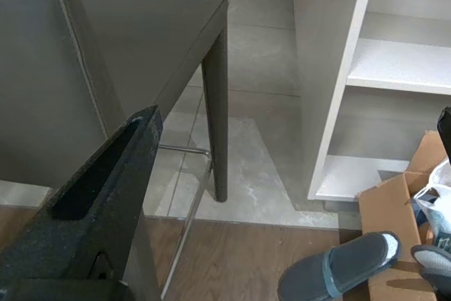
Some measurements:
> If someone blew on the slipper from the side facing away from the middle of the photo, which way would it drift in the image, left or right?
left
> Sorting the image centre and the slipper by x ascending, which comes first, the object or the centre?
the centre
